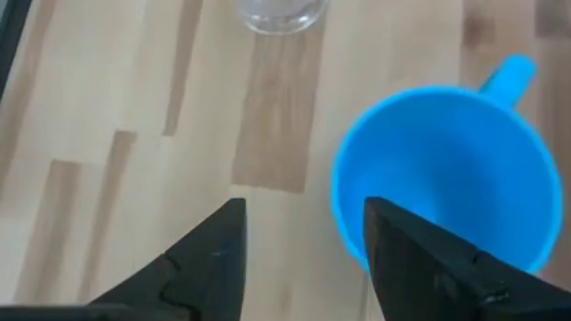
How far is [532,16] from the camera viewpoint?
11.00 inches

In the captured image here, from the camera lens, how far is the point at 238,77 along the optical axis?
0.963 ft

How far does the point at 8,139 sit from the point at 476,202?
1.011 ft

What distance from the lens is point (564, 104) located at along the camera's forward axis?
267 millimetres

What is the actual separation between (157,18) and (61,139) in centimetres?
11.1

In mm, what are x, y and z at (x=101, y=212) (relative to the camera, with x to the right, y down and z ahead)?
(-122, 35, 284)

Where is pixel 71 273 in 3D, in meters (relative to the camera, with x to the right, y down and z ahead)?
(-0.139, 0.073, 0.278)

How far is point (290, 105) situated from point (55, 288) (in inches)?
7.59

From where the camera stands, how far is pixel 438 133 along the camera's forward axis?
0.700ft

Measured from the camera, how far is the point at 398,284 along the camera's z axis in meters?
0.09

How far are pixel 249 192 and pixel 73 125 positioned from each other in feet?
0.45

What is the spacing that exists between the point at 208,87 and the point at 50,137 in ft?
0.39

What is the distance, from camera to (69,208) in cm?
28.7

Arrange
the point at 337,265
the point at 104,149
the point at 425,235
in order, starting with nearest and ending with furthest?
the point at 425,235 < the point at 337,265 < the point at 104,149

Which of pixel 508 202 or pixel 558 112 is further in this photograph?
pixel 558 112

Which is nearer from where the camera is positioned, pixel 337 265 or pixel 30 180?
pixel 337 265

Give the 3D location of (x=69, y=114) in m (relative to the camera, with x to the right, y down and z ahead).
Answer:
(-0.155, -0.033, 0.302)

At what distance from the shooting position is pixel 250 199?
0.28m

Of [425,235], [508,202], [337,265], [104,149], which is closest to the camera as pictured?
[425,235]

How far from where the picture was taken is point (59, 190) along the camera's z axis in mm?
290

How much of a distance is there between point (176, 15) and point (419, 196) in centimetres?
20.9

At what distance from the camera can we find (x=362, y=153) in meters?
0.22

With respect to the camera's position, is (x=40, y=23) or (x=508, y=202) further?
(x=40, y=23)
